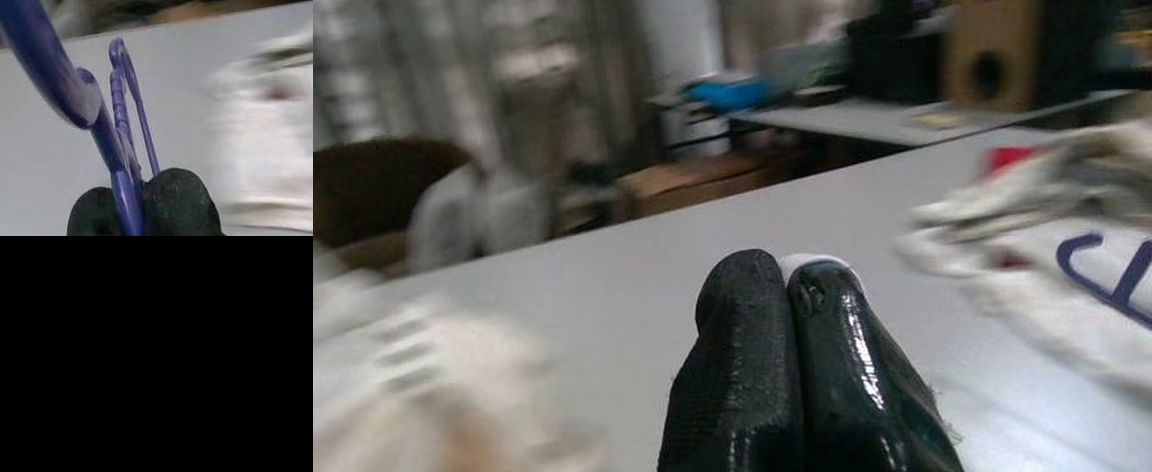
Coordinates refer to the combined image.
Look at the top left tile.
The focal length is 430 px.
| distance camera to the spot at (x=281, y=130) | 37.4 centimetres |
| the spot at (x=273, y=127) observed depth | 38.1 centimetres |
| distance camera to the spot at (x=310, y=34) | 48.4 centimetres |
| 3D dist the spot at (x=283, y=74) to the spot at (x=281, y=130) | 10.5 centimetres |
| the spot at (x=297, y=64) z distance from camera | 46.6 centimetres |
| est. distance the spot at (x=297, y=64) to the spot at (x=255, y=136) | 13.4 centimetres |
| the spot at (x=255, y=136) observed depth | 37.0 centimetres |
| nearer item, the spot at (x=283, y=74) vs the spot at (x=88, y=232) | the spot at (x=88, y=232) |
